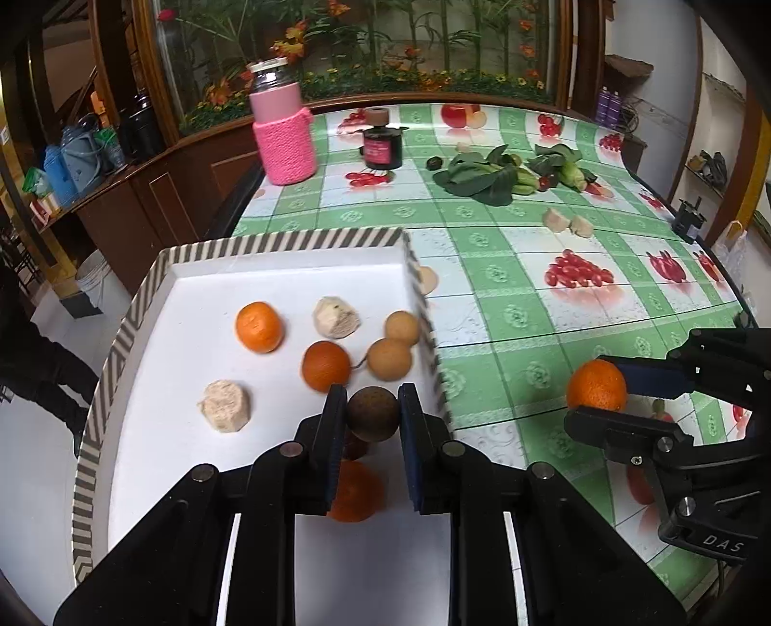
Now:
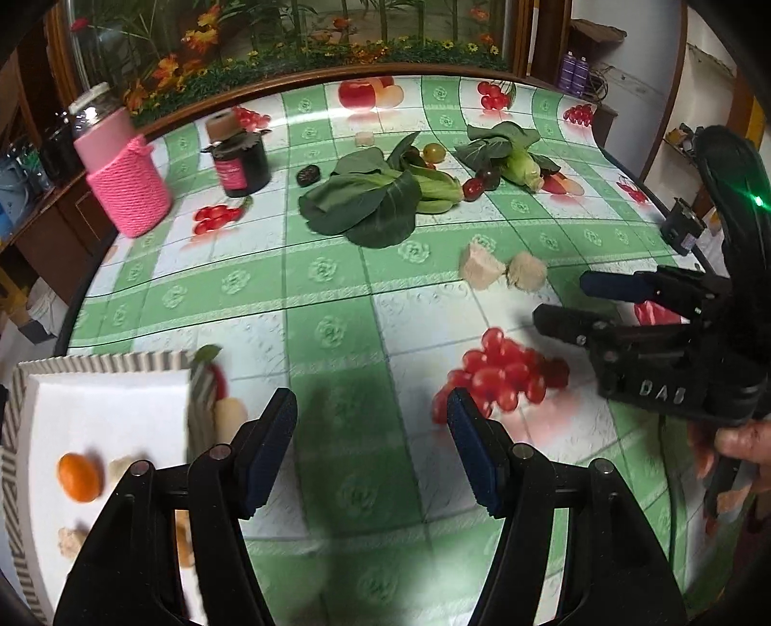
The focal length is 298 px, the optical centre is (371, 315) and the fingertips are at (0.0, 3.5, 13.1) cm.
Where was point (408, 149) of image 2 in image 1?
[503, 154]
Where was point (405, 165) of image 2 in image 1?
[502, 163]
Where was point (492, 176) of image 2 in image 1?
[554, 177]
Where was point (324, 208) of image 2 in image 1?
[455, 181]
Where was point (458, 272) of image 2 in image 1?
[542, 223]
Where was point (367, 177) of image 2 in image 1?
[483, 166]
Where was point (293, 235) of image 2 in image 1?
[437, 194]
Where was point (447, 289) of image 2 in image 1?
[538, 230]
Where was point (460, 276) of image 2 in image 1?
[545, 224]
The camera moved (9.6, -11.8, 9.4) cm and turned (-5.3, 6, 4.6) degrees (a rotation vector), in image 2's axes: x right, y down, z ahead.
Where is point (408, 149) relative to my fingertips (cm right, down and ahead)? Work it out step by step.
In image 1: (503, 154)
Lens distortion: too large to triangulate
Depth ≈ 25.5 cm
Right of the camera ≈ 3.6 cm
Down from the camera ≈ -16.2 cm
Offset = (right, down, depth) - fingertips = (3.6, -16.2, 25.5) - (0.0, 3.5, 13.1) = (3.6, -19.7, 12.4) cm
Between the fingers? no
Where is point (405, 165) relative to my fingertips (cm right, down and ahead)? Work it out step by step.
In image 1: (502, 163)
Lens distortion: too large to triangulate
Depth ≈ 24.3 cm
Right of the camera ≈ 3.0 cm
Down from the camera ≈ -13.6 cm
Offset = (right, down, depth) - fingertips = (3.0, -13.6, 24.3) - (0.0, 3.5, 13.1) = (3.0, -17.1, 11.2) cm
Between the fingers? no
